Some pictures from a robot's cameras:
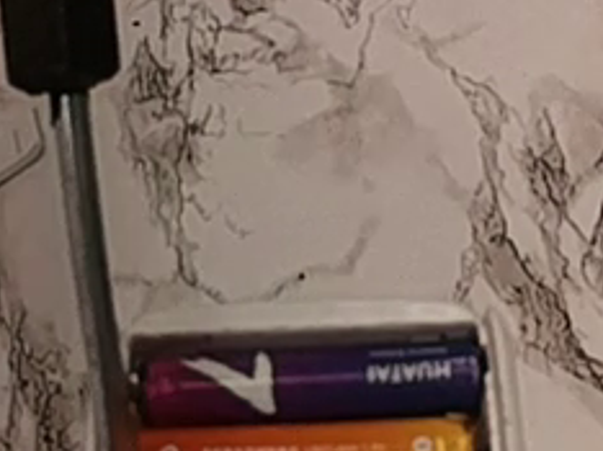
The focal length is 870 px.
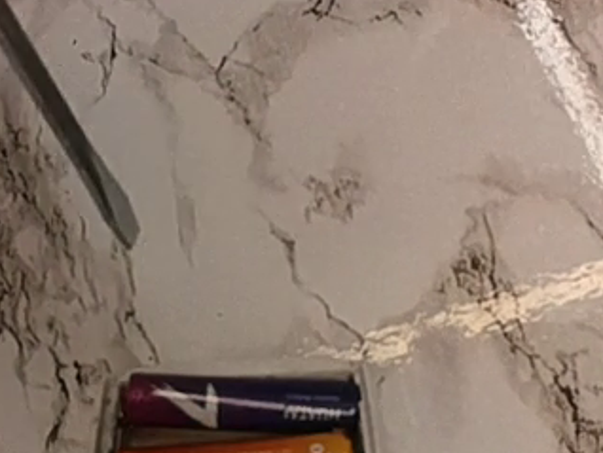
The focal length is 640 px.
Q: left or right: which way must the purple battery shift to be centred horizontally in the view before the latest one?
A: Left
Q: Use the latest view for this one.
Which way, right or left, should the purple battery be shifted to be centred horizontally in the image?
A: Right
